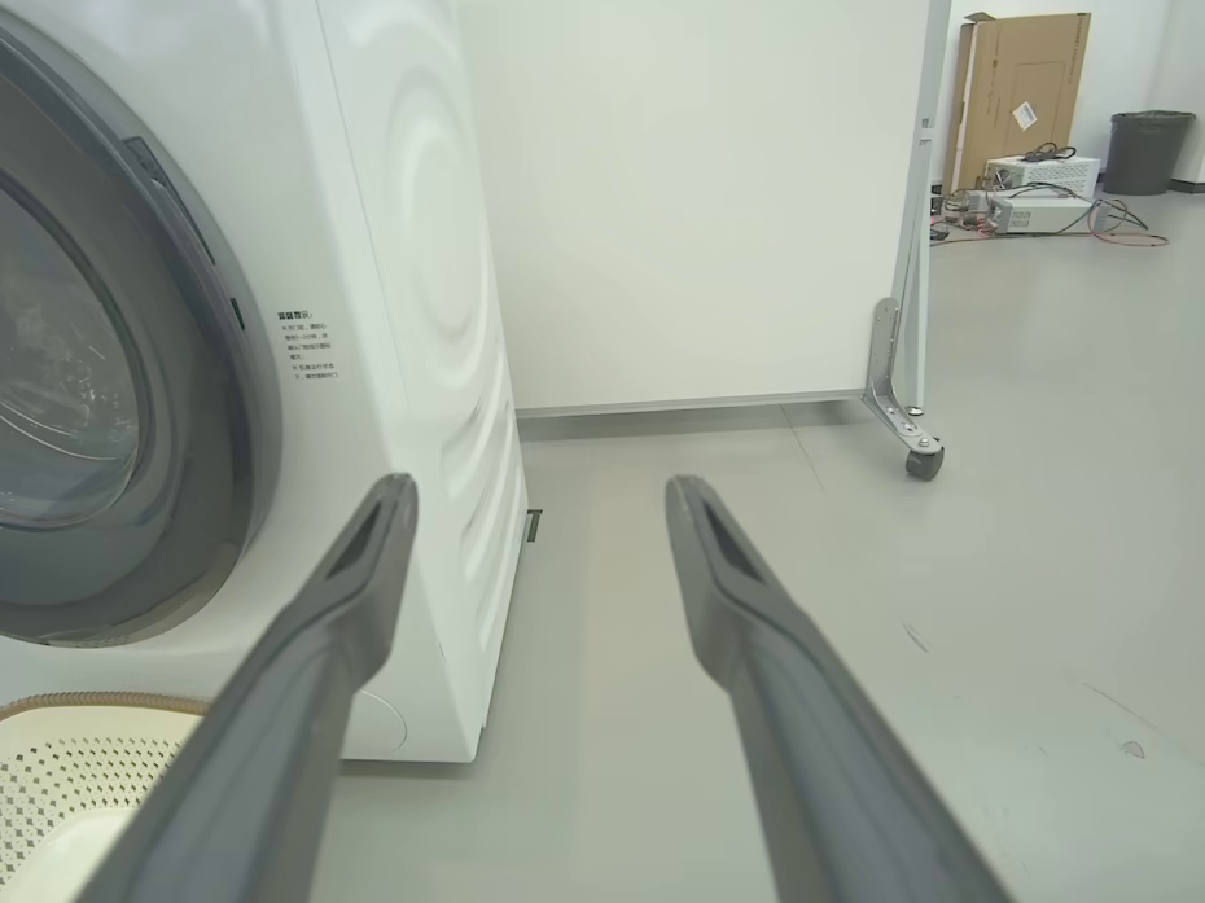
Planning a pinch grasp on the dark bin at 1147,134: how wide is it?
A) 1.5ft
B) 0.8ft
C) 5.5ft
D) 2.9ft
B)
distance camera the dark bin at 1147,134
A) 14.3ft
B) 1.5ft
C) 6.8ft
D) 3.2ft
C)
In the actual world, the dark bin at 1147,134 is how far from the cardboard box at 1020,52?
A) 1.7ft
B) 0.9ft
C) 1.2ft
D) 2.4ft
A)
